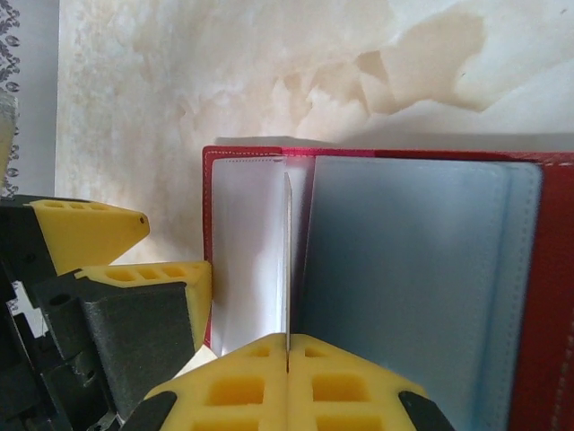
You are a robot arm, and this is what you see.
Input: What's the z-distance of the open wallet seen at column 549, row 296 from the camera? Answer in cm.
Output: 7.5 cm
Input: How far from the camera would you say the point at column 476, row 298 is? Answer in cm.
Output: 8.0 cm
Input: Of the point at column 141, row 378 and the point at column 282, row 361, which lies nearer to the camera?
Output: the point at column 282, row 361
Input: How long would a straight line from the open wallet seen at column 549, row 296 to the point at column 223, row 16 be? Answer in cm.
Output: 17.8 cm
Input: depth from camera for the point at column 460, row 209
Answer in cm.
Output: 8.2 cm
